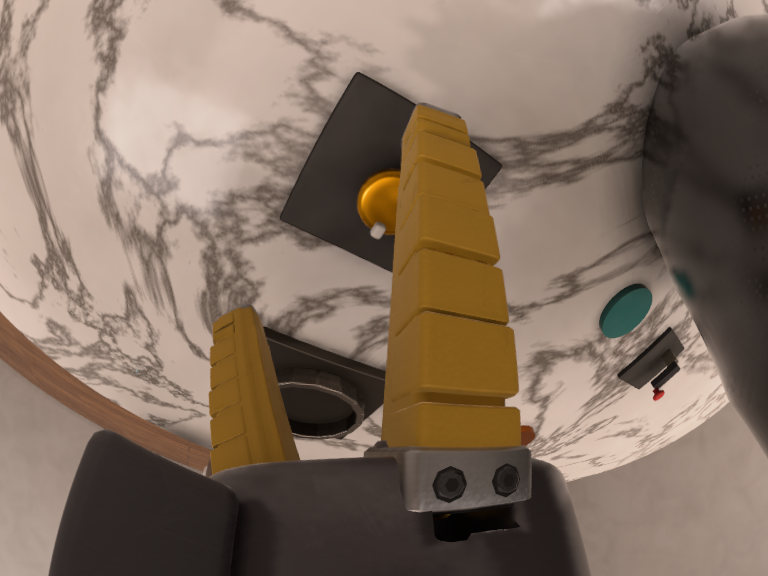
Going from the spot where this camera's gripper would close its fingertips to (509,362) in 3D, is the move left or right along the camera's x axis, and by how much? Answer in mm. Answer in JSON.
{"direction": "right", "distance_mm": 24}

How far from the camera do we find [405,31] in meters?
0.128

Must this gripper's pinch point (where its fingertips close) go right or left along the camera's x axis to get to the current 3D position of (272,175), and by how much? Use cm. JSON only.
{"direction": "left", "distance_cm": 6.3}

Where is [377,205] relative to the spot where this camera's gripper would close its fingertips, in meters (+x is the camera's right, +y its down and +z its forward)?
(0.001, -0.039, 0.014)

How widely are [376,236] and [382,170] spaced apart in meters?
0.034

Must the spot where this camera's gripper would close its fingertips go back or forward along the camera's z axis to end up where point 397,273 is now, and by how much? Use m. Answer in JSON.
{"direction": "back", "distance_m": 0.073}

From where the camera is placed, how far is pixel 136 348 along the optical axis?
267 millimetres

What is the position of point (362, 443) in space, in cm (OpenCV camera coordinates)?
(-2.9, 20.9, 38.9)

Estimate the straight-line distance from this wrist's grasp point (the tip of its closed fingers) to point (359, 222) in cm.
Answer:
6.2

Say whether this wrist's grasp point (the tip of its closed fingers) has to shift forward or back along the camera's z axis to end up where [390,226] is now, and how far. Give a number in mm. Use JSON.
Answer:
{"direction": "forward", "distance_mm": 22}

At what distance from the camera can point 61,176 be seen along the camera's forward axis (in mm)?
148

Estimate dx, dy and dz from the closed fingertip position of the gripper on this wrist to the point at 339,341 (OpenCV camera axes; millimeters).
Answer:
(-33, 47, 122)

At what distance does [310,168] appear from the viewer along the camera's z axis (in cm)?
16.6

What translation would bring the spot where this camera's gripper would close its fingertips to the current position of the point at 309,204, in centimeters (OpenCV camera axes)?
(-4.0, -4.8, 3.9)

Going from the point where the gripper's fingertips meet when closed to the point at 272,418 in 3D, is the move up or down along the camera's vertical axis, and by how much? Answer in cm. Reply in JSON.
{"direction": "down", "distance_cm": 4.2}

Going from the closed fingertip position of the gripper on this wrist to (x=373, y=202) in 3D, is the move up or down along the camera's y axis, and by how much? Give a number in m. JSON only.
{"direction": "up", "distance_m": 0.041}

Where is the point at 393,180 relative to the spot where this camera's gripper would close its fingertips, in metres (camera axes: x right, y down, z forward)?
(0.009, -0.050, 0.007)

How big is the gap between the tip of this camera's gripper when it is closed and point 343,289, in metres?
0.092

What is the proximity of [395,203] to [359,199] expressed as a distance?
18 millimetres

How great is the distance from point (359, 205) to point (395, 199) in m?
0.018
